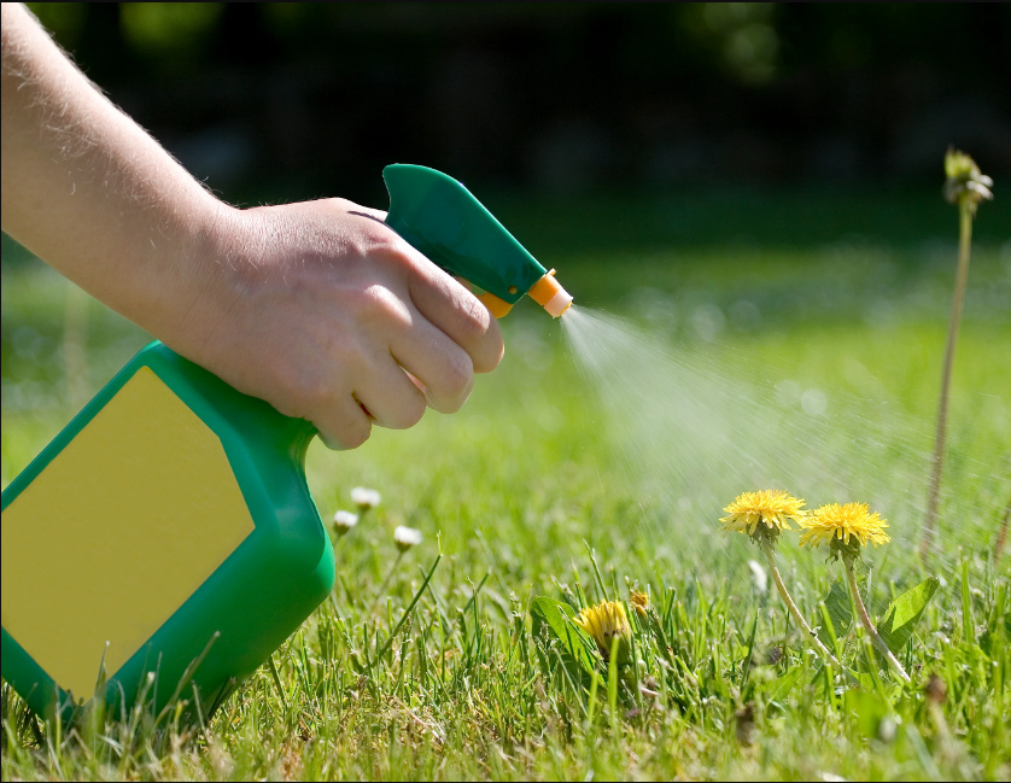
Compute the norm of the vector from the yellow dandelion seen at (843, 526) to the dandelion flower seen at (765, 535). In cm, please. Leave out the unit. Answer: 3
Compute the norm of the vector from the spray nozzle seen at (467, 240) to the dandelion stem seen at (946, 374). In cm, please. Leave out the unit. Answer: 25
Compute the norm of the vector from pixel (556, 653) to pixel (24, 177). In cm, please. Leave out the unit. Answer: 29
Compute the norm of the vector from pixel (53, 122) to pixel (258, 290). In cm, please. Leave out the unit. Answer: 10
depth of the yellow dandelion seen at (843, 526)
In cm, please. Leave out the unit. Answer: 64
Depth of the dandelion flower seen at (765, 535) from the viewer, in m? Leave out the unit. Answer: 0.66
